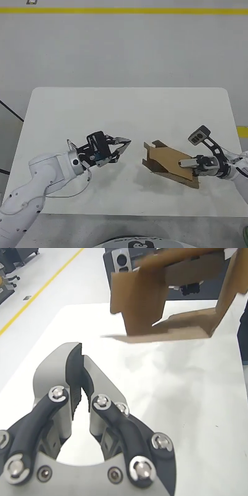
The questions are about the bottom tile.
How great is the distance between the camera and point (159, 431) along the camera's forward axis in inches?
13.93

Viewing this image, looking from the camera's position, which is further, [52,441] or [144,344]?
[144,344]

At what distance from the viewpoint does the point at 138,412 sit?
14.92 inches

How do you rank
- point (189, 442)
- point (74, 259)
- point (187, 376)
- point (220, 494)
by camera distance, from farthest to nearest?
point (74, 259) > point (187, 376) > point (189, 442) > point (220, 494)

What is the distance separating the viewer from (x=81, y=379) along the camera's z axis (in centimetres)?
11.9

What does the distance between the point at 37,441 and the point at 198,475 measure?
1.043ft

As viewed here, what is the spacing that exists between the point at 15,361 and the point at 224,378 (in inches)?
62.03

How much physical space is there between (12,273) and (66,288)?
7.202ft

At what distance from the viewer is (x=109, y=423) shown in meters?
0.081

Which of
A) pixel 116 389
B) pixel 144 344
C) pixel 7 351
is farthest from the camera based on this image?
pixel 7 351

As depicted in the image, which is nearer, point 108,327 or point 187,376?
point 187,376

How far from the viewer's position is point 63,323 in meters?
0.599

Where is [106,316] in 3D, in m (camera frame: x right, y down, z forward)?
(-0.059, -0.196, 0.586)

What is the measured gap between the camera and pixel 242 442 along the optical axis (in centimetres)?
33.2

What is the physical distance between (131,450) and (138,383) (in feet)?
1.155

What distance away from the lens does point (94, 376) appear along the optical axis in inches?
4.27

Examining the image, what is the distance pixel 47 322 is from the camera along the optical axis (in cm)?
171.0

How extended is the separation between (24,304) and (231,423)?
2574mm

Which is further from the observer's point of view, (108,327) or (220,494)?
(108,327)

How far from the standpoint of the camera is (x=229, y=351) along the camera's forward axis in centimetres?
44.6

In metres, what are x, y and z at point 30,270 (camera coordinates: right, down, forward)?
(-1.876, -2.106, 2.914)

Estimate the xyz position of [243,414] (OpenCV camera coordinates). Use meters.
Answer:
(0.216, 0.077, 0.359)

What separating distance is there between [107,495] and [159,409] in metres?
0.335
